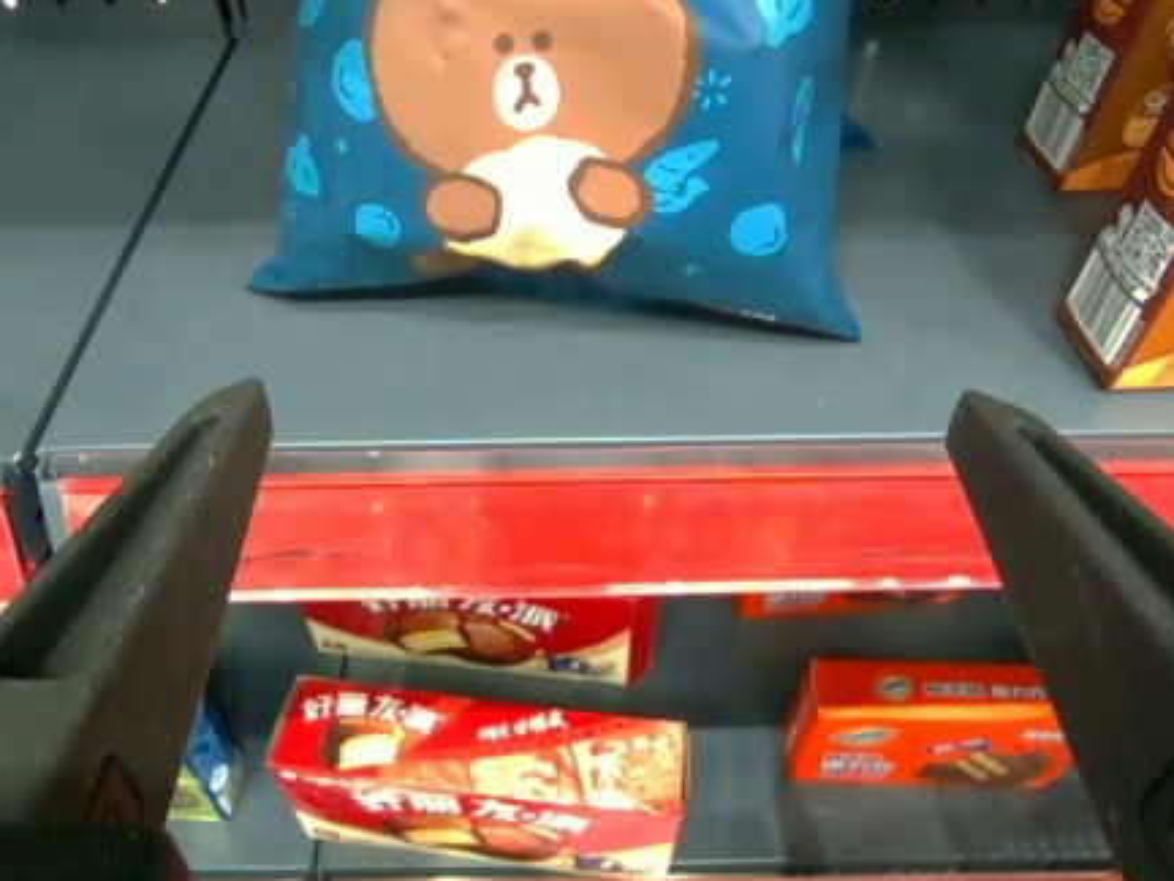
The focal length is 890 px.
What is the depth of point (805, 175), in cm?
26.2
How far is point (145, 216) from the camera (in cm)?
33.8
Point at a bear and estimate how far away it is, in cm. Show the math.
Location: (536, 44)
Endpoints: (379, 111), (686, 111)
Size in the image = 686 - 379 = 307 px
Real size ≈ 8.6 cm
Depth = focal length × real size / size in the image = 890 × 8.6 / 307 = 24.9 cm
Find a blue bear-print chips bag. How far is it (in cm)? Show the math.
Location: (566, 104)
Endpoints: (289, 144), (838, 144)
Size in the image = 838 - 289 = 549 px
Real size ≈ 16.5 cm
Depth = focal length × real size / size in the image = 890 × 16.5 / 549 = 26.7 cm
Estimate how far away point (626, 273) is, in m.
0.277
